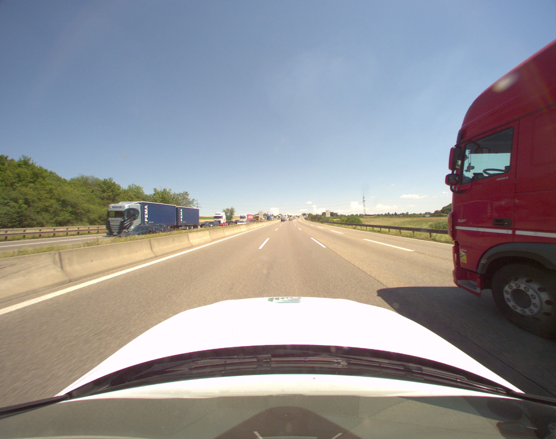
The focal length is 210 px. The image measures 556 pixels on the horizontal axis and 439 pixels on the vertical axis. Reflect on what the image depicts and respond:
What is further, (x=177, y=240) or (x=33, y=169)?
(x=33, y=169)

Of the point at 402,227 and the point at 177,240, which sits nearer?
the point at 177,240

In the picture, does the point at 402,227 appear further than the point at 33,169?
No

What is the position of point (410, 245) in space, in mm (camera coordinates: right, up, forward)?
(7162, -1495, 11564)

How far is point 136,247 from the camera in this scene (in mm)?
8002

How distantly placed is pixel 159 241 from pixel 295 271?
6894mm

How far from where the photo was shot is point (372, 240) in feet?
47.0

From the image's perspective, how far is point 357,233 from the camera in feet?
71.8

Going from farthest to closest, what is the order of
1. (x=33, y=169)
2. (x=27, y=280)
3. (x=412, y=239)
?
(x=33, y=169), (x=412, y=239), (x=27, y=280)

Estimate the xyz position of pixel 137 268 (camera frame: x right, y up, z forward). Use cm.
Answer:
(-475, -163, 685)

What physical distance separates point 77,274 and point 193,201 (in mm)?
72929

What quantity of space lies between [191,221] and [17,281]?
3547 centimetres

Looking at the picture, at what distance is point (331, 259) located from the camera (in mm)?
7836

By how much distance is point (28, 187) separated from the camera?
32.5m

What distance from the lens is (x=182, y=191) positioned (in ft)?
237

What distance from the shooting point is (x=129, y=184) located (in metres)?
67.9

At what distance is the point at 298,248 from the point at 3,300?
9.43 metres

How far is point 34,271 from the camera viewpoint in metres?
4.72

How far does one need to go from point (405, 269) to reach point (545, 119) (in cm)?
443

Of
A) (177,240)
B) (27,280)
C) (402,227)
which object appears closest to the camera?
(27,280)

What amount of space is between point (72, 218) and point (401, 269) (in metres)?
48.5

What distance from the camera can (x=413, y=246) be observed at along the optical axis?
36.7 feet

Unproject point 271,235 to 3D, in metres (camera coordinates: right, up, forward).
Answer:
(-1.01, -1.63, 19.84)
